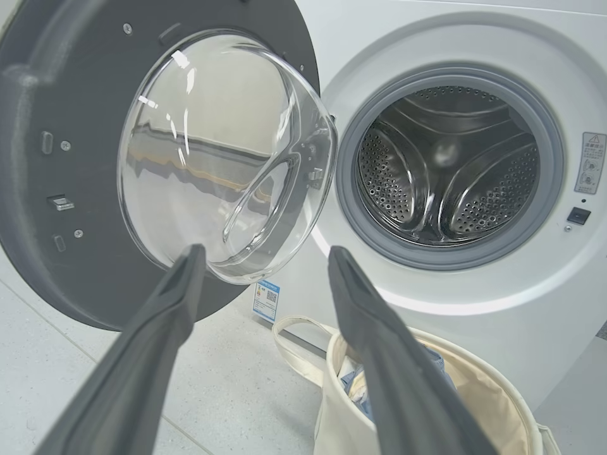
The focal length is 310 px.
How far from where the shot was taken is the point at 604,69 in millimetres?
388

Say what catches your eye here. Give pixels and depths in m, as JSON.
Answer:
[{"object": "washing machine door", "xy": [63, 164], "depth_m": 0.223}, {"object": "white washing machine", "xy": [600, 75], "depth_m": 0.394}, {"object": "cream basket", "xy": [500, 392], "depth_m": 0.528}]

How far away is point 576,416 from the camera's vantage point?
2.486 ft

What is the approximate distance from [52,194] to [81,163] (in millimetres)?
33

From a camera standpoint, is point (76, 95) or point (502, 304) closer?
point (76, 95)

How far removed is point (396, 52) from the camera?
1.619 feet

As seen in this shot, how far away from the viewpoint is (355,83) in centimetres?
53.7

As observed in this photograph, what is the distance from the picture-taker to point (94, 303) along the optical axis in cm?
28.5

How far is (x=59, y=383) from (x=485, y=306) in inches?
32.93

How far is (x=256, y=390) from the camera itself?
66.8 centimetres

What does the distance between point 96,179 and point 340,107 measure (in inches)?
17.07

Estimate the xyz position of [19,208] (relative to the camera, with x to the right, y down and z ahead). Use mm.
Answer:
(-209, -14, 208)

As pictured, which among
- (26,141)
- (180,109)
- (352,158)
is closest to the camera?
(26,141)

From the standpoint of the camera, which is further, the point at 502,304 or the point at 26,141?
the point at 502,304

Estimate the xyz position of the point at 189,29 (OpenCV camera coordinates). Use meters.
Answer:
(-0.104, -0.183, 0.272)

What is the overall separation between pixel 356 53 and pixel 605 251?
461mm

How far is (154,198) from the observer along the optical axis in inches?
11.71

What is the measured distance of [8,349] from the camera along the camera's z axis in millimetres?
637
